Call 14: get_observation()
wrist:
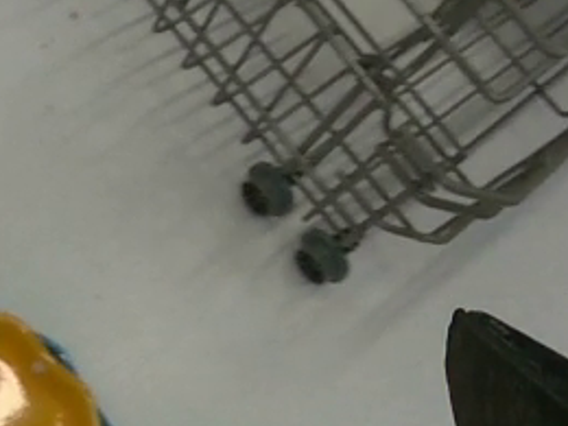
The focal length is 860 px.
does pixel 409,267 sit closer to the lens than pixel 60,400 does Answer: no
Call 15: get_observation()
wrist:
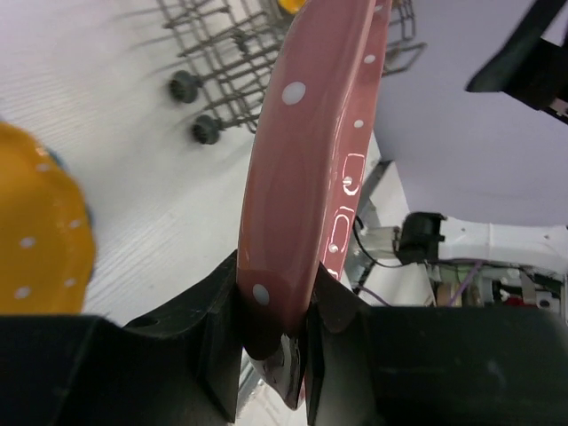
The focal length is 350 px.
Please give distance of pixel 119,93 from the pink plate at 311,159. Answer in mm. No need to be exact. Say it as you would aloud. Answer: three hundred twenty millimetres
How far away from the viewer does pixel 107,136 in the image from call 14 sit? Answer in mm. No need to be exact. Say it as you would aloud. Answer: five hundred seven millimetres
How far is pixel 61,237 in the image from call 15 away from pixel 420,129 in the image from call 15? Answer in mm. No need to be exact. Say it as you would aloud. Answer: seven hundred eighty-one millimetres
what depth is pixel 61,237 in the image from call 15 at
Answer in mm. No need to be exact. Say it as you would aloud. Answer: two hundred sixty-four millimetres
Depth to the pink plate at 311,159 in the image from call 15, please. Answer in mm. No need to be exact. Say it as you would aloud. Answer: eighty-five millimetres
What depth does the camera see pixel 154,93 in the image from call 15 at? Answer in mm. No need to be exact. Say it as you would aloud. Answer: three hundred sixty-six millimetres
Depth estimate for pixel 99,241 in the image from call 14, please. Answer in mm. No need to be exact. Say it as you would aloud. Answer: four hundred seventy-eight millimetres
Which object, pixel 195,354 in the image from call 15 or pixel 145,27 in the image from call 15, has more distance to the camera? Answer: pixel 145,27 in the image from call 15
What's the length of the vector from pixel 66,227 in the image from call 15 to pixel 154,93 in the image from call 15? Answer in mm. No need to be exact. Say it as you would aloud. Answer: one hundred seventy-four millimetres
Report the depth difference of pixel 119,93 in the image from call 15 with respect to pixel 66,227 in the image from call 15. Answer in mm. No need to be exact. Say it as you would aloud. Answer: seventy millimetres
